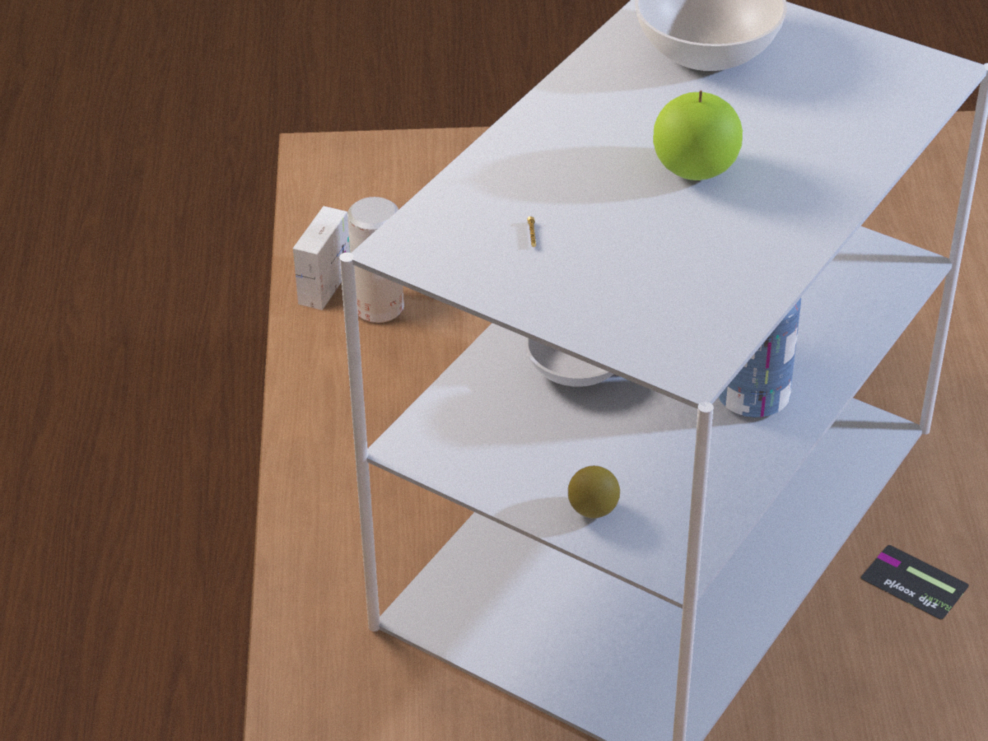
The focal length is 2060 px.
Which one is more distant from the lens: the surface at (547, 646) or the box near (321, 257)? Return JSON. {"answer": "box near (321, 257)"}
Of the two, the card near (915, 581) and the bolt near (532, 231), which one is farther back? Return JSON. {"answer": "card"}
How far back from the lens is the surface at (723, 642), in meters? Return JSON. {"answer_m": 1.9}
